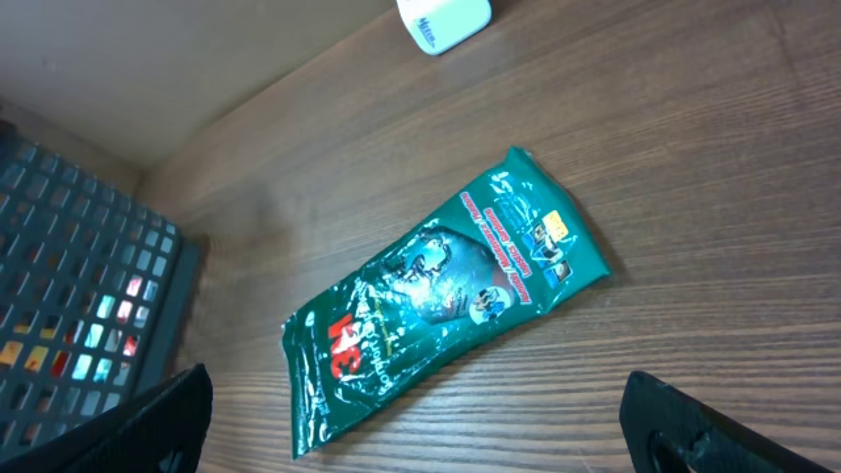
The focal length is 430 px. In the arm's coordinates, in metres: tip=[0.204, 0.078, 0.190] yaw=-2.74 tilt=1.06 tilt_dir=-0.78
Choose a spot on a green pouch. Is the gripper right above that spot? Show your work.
Green pouch: pixel (497, 258)
Where the gripper would land: (612, 443)
Gap right in the image ≈ -0.054 m
Gap up in the image ≈ 0.127 m
Image right, in the arm's axes = (cos(yaw), sin(yaw)) = (cos(-2.74), sin(-2.74)) = (-0.920, -0.391)
Image up, in the arm's axes = (-sin(yaw), cos(yaw)) = (0.391, -0.920)
Move = gap right × image right + gap up × image up = -0.054 × (-0.920, -0.391) + 0.127 × (0.391, -0.920) = (0.099, -0.096) m
Goal = tip + move = (0.204, 0.078) + (0.099, -0.096) = (0.303, -0.018) m
Length of the move = √(0.099² + (-0.096)²) = 0.138 m
Lined up (within 0.02 m)? 0.138 ≥ 0.02, so no
